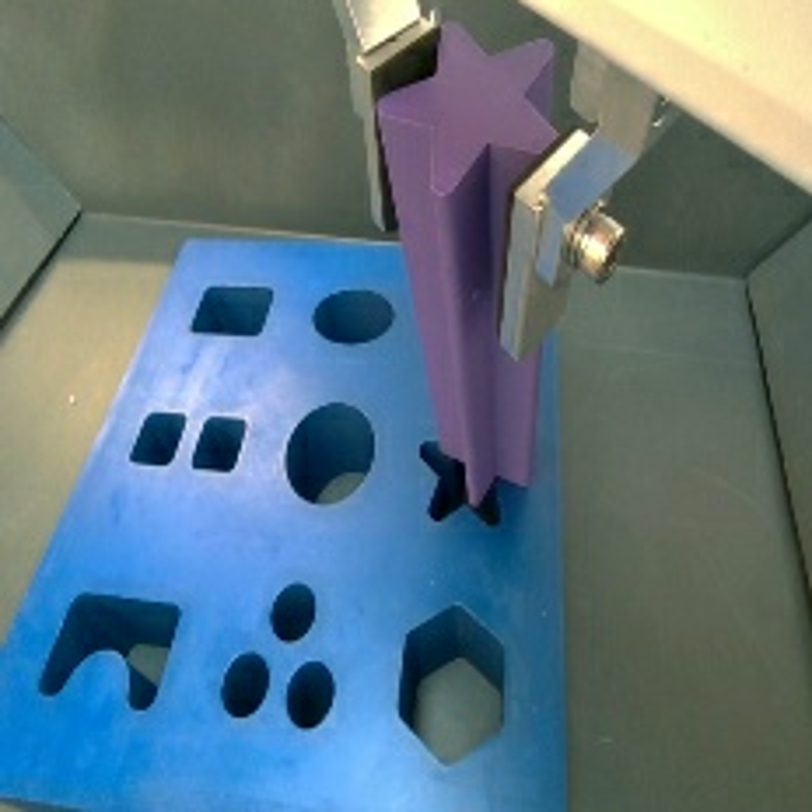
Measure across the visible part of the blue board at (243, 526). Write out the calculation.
Actual size ≈ 22.6 cm
Opposite edges: (61, 526), (558, 526)
Size in pixels = 558 − 61 = 497 px
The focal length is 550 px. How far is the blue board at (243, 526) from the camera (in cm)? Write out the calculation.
Depth = focal length × actual size / size in pixels = 550 × 22.6 / 497 = 25.0 cm
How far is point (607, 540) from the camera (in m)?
0.28
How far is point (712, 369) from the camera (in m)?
0.33
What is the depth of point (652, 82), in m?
0.07
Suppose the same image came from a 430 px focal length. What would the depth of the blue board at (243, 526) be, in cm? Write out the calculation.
Depth = focal length × actual size / size in pixels = 430 × 22.6 / 497 = 19.6 cm
